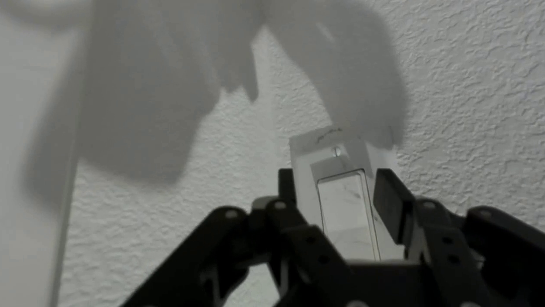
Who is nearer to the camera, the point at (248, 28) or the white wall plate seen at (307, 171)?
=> The white wall plate seen at (307, 171), I think.
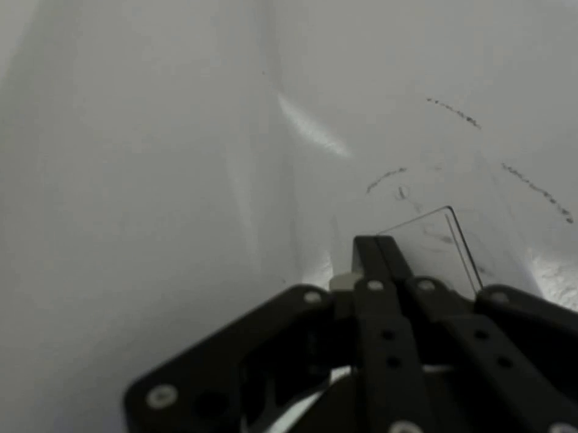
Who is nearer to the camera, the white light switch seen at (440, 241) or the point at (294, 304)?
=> The point at (294, 304), I think.
